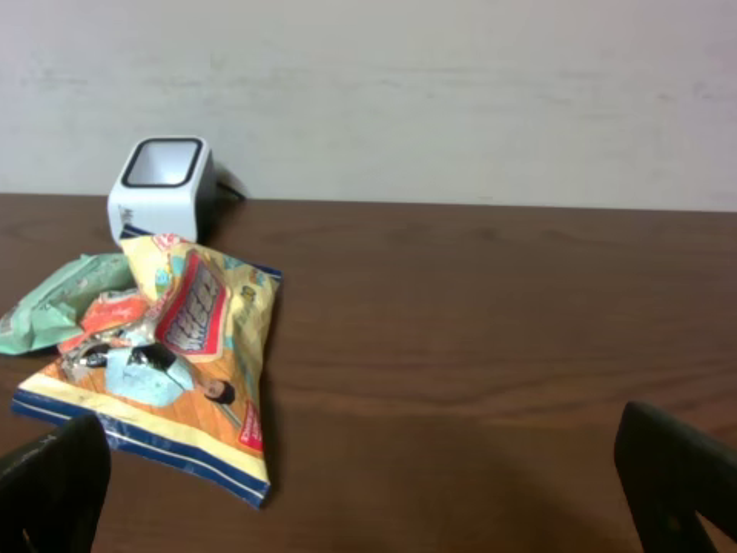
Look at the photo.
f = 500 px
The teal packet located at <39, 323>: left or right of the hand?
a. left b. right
a.
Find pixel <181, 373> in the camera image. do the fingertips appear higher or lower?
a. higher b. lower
b.
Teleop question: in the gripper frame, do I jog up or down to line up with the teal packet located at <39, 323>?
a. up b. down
b.
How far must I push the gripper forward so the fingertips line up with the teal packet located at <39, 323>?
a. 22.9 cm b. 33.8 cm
a.
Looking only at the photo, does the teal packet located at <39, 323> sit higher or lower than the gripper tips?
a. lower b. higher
b.
